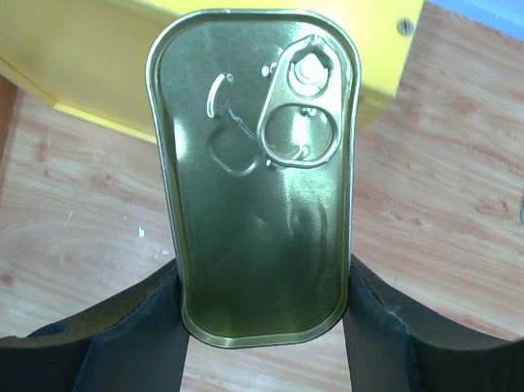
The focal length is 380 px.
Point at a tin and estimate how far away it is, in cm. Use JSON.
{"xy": [254, 89], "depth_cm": 9.9}
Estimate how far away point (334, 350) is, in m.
0.51
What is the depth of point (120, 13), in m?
0.19
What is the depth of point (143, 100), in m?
0.35
